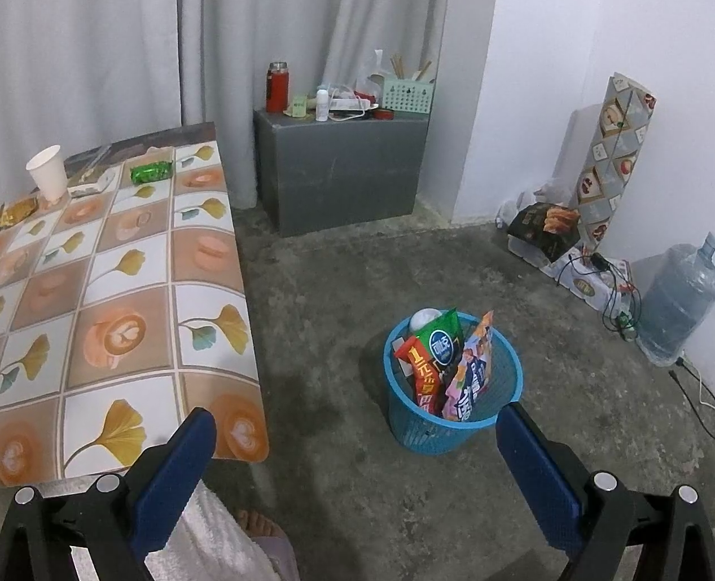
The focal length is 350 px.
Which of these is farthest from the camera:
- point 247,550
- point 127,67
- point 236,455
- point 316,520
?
point 127,67

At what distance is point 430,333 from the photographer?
21.69 inches

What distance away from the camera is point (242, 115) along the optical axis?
3.528 ft

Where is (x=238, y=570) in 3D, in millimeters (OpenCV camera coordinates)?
(-129, 300, 269)

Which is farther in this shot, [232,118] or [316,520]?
[232,118]

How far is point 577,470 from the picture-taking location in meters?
0.066

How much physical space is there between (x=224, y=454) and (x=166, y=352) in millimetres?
89

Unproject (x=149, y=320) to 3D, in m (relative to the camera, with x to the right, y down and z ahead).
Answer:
(-0.170, 0.022, 0.248)

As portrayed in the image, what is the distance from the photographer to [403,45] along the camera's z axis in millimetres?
1203

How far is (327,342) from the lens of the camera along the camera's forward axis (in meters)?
0.868

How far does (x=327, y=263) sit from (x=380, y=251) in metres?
0.196

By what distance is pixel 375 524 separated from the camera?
536 mm

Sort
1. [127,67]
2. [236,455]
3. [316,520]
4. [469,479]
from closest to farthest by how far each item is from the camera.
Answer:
1. [236,455]
2. [316,520]
3. [469,479]
4. [127,67]

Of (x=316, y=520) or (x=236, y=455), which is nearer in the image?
(x=236, y=455)

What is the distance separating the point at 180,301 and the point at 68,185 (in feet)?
1.354

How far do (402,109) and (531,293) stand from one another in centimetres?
79.0

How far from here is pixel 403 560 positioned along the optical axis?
1.583ft

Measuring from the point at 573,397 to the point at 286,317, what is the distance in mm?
810

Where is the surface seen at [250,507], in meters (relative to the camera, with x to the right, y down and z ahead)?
(-0.203, 0.405, 0.540)

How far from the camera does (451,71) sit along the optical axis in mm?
1102

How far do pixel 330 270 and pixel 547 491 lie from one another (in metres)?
1.032

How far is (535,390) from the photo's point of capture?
785mm

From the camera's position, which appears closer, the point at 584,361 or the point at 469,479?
the point at 469,479
